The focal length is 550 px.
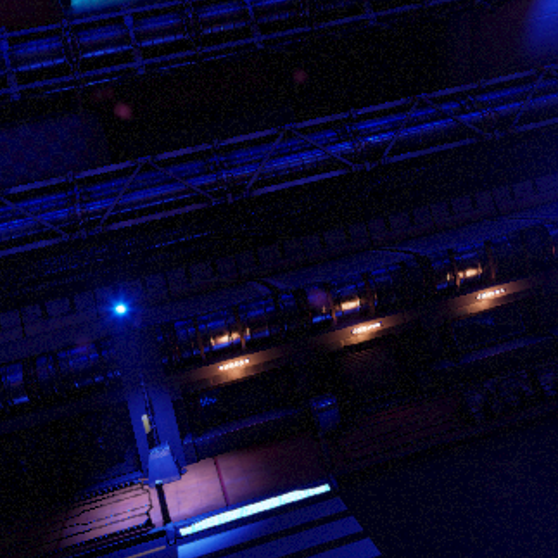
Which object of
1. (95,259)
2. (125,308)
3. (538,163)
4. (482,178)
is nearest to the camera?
(125,308)

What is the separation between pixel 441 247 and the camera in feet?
56.1

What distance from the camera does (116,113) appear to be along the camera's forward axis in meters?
29.9

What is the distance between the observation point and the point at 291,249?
2058cm

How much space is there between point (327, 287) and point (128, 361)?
25.0 ft

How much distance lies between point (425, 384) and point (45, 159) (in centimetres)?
1720

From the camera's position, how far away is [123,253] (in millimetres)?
19091

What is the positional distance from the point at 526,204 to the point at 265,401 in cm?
1248

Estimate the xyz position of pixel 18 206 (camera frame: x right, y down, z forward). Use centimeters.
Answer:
(-845, -235, 1678)

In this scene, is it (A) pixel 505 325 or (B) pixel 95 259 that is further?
(A) pixel 505 325

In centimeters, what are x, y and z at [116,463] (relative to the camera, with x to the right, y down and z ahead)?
(-588, 640, 2029)

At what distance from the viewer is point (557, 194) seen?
74.7 ft

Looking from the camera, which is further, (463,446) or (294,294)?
(294,294)

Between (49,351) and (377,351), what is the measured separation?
1203cm

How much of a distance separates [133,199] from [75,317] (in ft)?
15.4

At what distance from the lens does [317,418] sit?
66.0ft

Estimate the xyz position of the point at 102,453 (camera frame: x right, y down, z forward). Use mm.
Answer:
(-6316, 5996, 20023)

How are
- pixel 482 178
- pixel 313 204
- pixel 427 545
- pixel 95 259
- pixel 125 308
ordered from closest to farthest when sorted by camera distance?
pixel 427 545
pixel 125 308
pixel 95 259
pixel 313 204
pixel 482 178

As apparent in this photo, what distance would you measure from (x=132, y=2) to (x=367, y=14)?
15200 millimetres

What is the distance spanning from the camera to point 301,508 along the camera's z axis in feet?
53.9

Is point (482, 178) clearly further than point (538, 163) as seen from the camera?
No

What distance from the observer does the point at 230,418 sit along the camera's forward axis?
21078mm

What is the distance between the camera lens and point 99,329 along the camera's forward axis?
1907cm
